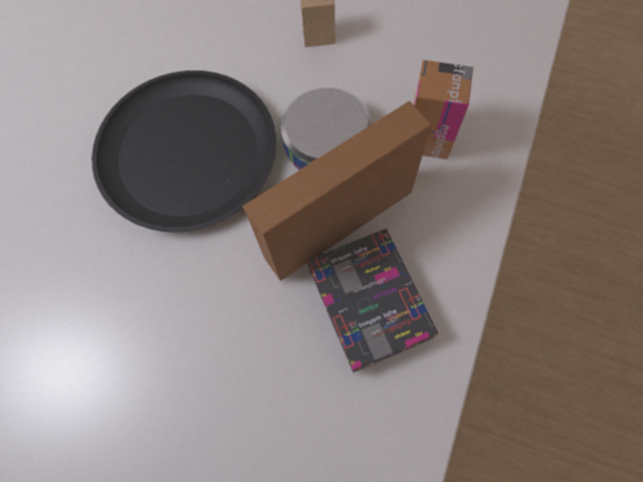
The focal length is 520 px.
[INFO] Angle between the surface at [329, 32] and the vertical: 0°
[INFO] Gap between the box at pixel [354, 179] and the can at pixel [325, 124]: 0.024 metres
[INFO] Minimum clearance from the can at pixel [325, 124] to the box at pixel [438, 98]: 0.034 metres
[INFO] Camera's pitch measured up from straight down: 21°
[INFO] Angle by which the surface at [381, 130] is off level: 0°
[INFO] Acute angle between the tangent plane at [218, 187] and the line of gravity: 90°
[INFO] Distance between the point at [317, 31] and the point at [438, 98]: 0.181 metres
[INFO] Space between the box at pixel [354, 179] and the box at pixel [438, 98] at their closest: 0.024 metres
